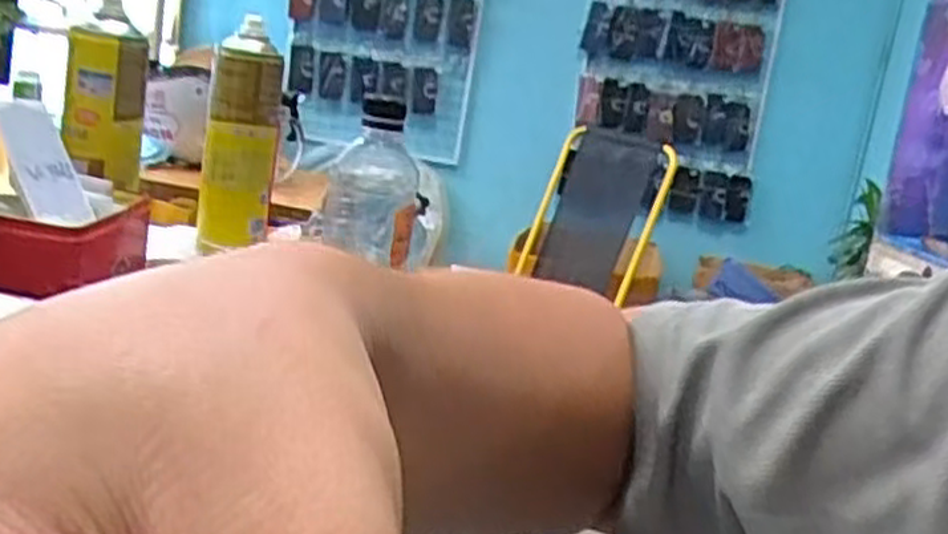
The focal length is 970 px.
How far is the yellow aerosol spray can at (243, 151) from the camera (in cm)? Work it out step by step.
Endpoints: (251, 54), (229, 248)
Actual size ~ 19.4 cm
Size in the image = sqrt((251 - 229)**2 + (248 - 54)**2) = 195 px
Distance from the camera = focal length * actual size / size in the image = 970 * 19.4 / 195 = 96.5 cm
